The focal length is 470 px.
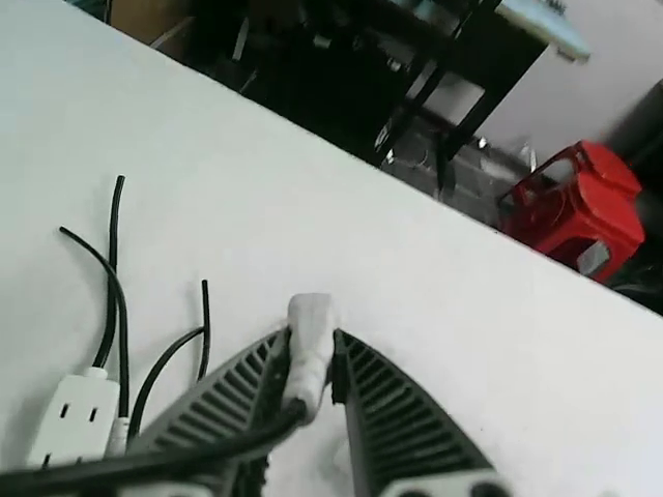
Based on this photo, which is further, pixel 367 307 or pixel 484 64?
pixel 484 64

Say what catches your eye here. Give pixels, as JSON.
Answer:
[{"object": "white two-prong plug", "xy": [309, 357]}]

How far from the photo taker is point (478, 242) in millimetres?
466

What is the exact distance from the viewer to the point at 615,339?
461 mm

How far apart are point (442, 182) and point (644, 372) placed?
54.04 inches

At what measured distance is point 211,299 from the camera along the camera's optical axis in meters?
0.295

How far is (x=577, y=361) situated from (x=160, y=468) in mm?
423

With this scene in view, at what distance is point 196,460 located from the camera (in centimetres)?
7.7

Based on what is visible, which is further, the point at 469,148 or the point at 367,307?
the point at 469,148

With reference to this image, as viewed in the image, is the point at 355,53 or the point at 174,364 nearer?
the point at 174,364

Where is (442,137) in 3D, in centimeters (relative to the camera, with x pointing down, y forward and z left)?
(-47.4, 195.9, -46.4)

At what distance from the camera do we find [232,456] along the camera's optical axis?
0.080 meters

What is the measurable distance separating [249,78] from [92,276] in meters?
1.408

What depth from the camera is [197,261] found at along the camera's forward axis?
0.308 meters

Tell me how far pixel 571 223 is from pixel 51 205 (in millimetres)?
1441

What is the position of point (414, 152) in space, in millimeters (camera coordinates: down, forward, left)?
(-378, 1809, -321)

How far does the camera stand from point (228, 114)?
0.426m

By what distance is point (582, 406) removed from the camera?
381 mm
